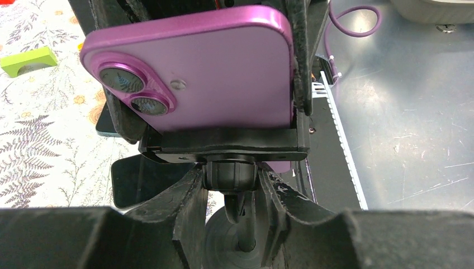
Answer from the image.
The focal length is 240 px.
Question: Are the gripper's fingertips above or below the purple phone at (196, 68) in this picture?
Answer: In the picture, the gripper's fingertips are below the purple phone at (196, 68).

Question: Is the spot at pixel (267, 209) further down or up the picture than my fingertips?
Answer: The spot at pixel (267, 209) is further down in the picture.

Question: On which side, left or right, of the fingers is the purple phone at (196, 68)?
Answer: For the purple phone at (196, 68), it's left.

